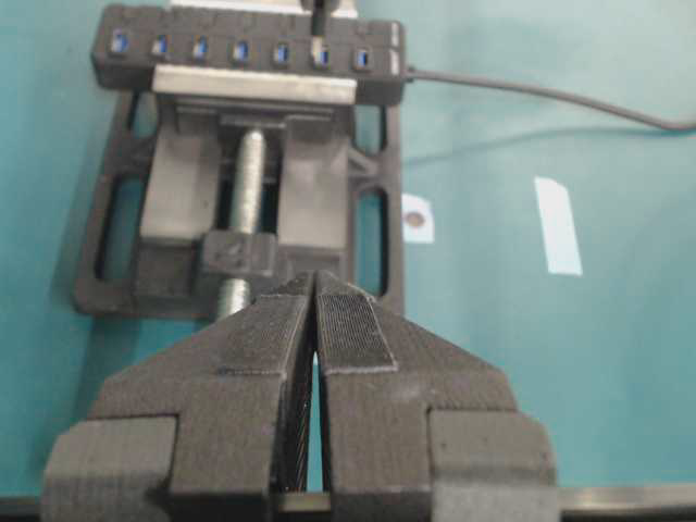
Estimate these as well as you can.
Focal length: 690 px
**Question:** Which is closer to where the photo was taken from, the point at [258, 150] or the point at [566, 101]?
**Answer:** point at [258, 150]

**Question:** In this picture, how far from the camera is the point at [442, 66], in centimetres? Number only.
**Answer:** 43.2

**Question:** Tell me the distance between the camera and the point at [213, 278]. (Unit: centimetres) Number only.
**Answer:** 29.7

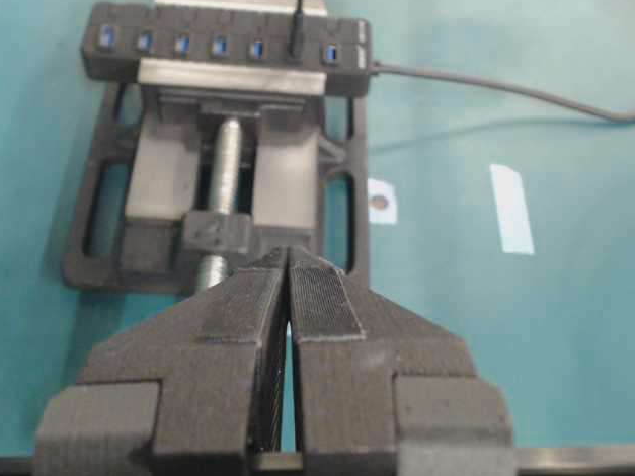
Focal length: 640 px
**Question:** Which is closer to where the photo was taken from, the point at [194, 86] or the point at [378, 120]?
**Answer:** point at [194, 86]

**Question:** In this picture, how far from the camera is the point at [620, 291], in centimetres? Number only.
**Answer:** 36.2

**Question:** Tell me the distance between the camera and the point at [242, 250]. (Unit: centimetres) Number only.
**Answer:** 29.5

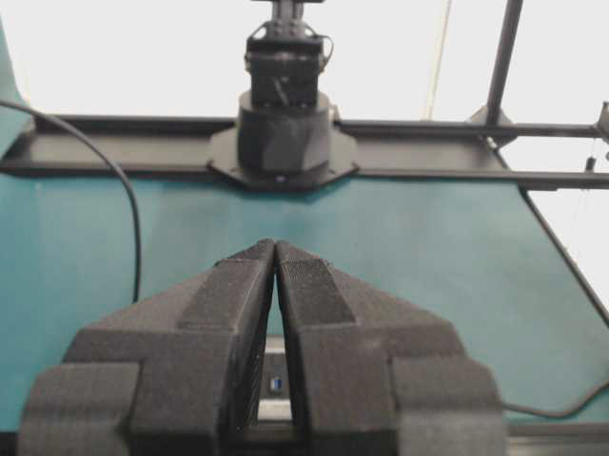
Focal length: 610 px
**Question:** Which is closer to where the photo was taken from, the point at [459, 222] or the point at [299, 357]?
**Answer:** point at [299, 357]

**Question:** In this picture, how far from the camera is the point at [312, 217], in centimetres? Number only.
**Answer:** 70.7

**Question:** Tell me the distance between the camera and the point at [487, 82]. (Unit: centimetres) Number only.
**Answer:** 96.4

